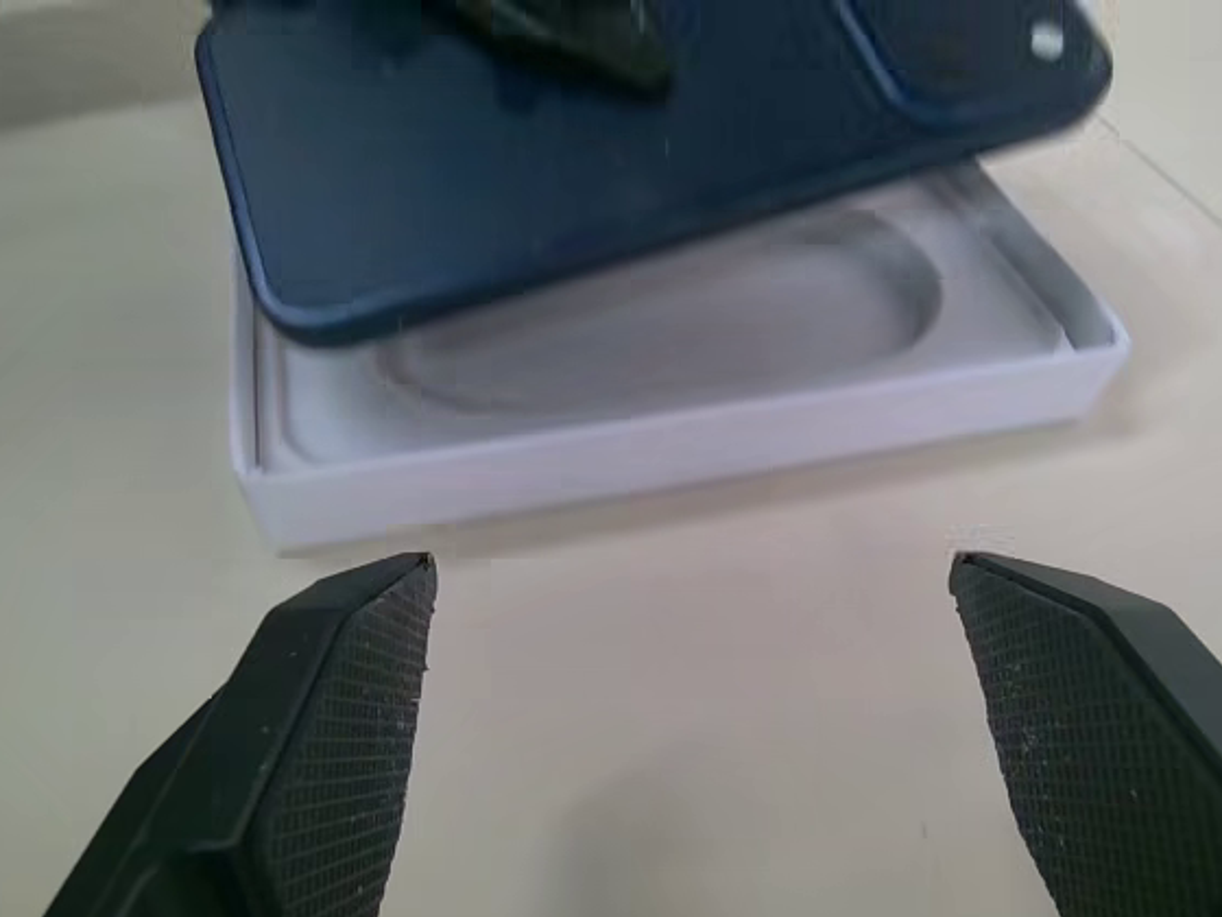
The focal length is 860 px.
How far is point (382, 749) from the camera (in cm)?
8.1
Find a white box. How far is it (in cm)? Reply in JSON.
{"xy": [904, 315], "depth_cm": 21.4}
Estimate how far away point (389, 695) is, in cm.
8.5
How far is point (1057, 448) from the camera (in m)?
0.195
